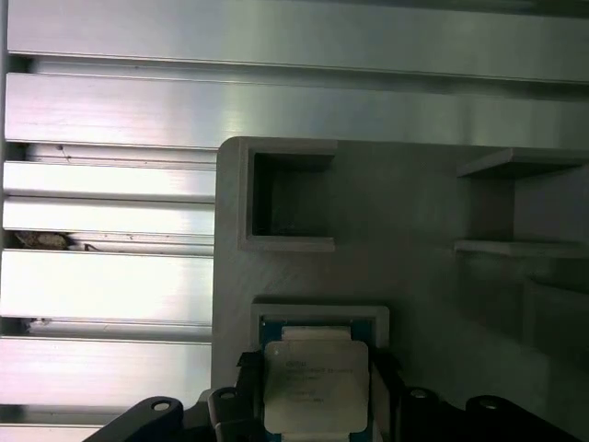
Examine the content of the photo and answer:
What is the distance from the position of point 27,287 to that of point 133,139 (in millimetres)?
84

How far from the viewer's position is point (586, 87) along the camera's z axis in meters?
0.172

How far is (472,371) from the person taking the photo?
16.5 centimetres

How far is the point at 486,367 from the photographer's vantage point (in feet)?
0.542

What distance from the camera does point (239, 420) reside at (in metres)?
0.093

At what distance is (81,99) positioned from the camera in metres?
0.164

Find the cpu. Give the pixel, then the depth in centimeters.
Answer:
[315,376], 14.1 centimeters

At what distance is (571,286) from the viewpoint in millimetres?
166

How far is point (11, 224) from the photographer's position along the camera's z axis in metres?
0.164

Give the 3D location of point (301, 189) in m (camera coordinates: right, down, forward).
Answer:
(0.003, -0.016, 0.161)

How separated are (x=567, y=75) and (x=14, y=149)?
0.855ft

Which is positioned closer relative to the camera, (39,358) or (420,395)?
(420,395)

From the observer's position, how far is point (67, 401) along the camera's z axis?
0.544ft

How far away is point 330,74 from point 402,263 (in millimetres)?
93

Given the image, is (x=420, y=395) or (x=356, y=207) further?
(x=356, y=207)

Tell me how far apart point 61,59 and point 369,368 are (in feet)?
0.627

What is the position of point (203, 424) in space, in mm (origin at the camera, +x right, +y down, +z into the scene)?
(-25, 54, 99)
